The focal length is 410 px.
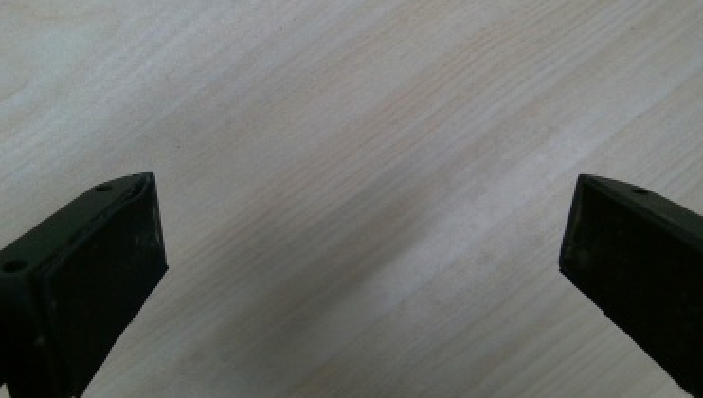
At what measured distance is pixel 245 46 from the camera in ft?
0.423

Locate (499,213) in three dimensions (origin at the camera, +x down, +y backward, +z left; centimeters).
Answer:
(0.5, -14.5, -5.1)

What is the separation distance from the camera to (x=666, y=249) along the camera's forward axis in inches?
2.71

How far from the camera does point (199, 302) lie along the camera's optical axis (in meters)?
0.128

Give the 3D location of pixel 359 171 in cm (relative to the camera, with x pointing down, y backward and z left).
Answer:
(-0.9, -13.6, -0.2)

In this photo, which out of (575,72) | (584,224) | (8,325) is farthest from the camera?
(575,72)

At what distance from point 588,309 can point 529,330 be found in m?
0.024

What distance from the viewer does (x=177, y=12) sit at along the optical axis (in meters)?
0.125

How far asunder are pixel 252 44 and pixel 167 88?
30 millimetres

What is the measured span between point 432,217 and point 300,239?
0.148ft

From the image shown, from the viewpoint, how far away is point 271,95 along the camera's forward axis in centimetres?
13.1

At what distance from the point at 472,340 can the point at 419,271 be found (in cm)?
3.1

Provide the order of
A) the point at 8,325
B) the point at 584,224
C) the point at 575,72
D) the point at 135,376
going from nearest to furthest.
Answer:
the point at 8,325 < the point at 584,224 < the point at 135,376 < the point at 575,72

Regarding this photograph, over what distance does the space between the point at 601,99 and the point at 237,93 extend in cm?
12.8

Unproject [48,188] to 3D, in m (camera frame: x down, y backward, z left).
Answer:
(-0.003, -0.120, 0.092)

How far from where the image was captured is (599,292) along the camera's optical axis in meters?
0.085

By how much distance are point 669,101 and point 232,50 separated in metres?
0.158

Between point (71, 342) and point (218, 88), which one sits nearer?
point (71, 342)

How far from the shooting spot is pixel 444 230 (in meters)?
0.141

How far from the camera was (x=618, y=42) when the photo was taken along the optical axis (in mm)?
151

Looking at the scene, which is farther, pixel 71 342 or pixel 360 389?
pixel 360 389

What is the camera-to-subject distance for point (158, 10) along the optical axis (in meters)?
0.124

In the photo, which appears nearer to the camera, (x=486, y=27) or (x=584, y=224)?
(x=584, y=224)
